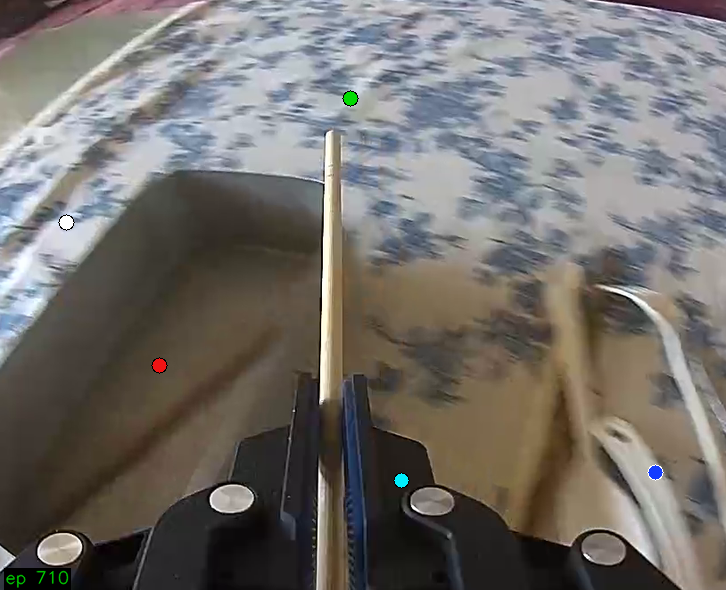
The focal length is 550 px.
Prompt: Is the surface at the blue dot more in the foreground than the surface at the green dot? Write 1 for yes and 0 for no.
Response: 1

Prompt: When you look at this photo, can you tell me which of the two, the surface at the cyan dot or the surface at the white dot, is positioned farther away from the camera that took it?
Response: I think the surface at the white dot.

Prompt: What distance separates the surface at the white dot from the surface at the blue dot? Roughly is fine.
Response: The distance is about 39 cm.

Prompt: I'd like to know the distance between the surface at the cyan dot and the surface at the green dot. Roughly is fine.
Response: Best guess: 38 cm.

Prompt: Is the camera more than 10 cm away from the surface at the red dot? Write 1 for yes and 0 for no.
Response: 1

